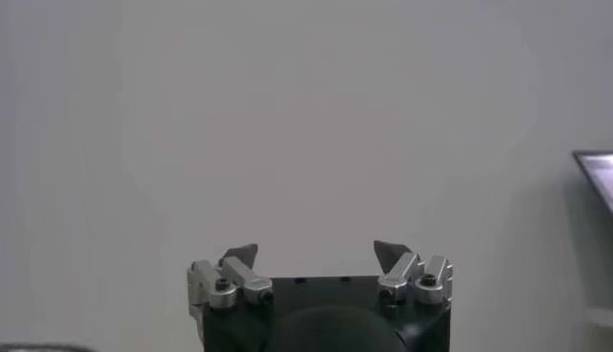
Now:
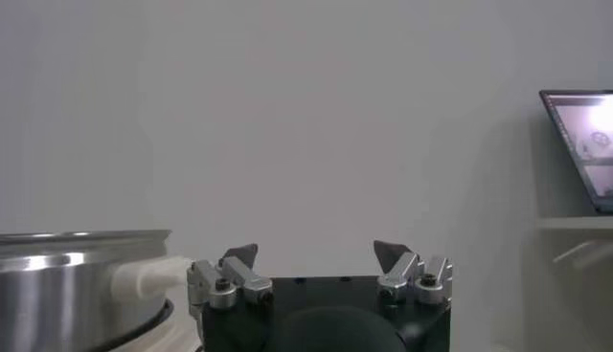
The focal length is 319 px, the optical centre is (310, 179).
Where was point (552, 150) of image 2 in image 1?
[593, 219]
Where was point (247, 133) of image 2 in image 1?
[237, 200]
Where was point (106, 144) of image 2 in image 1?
[77, 213]
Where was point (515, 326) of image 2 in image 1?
out of view
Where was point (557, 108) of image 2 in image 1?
[595, 171]
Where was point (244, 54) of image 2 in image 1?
[238, 112]
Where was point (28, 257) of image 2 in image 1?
out of view
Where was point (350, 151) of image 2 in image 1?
[355, 220]
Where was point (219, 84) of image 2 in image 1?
[209, 145]
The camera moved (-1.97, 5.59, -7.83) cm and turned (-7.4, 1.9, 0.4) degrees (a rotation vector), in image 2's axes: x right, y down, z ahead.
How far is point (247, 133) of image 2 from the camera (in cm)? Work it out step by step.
Match in image 1: (237, 200)
Lens distortion: small
Corrected for the turn = (237, 200) rotated by (7.4, -1.9, -0.4) degrees = (226, 159)
Shift in y = 159 - 133 = 26 px
Pixels from centre = 159 - 179 = -20 px
Depth = (focal length * move down - pixels from centre * move ahead) / shift = (319 * 5.59 - (-20) * (-7.83)) / 26 = (1783.21 - 156.6) / 26 = 1626.61 / 26 = 62.6 cm
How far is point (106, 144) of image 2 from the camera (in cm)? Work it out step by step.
Match in image 1: (77, 213)
Lens distortion: small
Corrected for the turn = (77, 213) rotated by (7.4, -1.9, -0.4) degrees = (62, 174)
Shift in x = 62 - 106 = -44 px
Pixels from centre = 62 - 310 = -248 px
Depth = (focal length * move right - pixels from centre * move ahead) / shift = (319 * (-1.97) - (-248) * (-7.83)) / (-44) = (-628.43 - 1941.84) / (-44) = -2570.27 / (-44) = 58.4 cm
